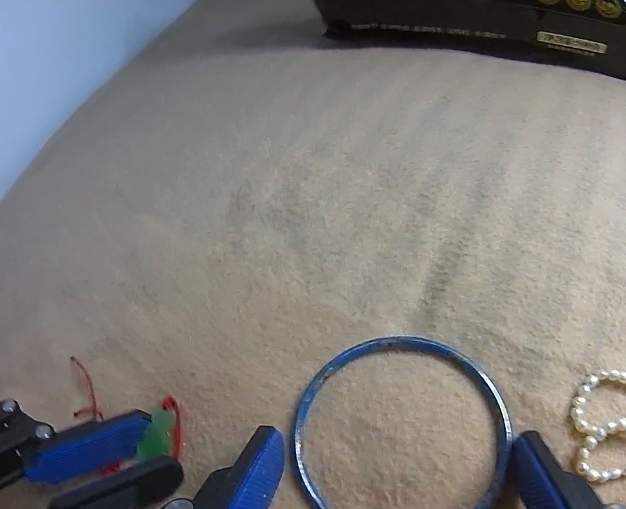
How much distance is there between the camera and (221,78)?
0.287 metres

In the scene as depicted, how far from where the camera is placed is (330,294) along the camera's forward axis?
148mm

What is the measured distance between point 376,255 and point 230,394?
0.077m

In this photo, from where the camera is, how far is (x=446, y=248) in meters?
0.145

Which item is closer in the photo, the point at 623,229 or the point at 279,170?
the point at 623,229

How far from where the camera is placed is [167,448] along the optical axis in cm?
13.1

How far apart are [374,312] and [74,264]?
18.9 centimetres

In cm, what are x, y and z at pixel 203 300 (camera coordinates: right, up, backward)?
(-4.8, -1.8, -16.4)

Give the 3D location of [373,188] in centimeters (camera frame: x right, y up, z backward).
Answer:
(2.6, 3.0, -17.3)

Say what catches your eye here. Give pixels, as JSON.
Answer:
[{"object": "blue bangle", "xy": [403, 453]}]

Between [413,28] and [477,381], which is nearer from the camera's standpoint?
[477,381]

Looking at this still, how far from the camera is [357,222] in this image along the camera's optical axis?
0.164m

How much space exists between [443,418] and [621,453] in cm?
6.3

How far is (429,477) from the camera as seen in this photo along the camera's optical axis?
0.100 m

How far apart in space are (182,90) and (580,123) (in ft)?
0.943

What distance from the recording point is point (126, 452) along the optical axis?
132 millimetres

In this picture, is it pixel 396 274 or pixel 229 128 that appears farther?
pixel 229 128

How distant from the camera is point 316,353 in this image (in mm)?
135
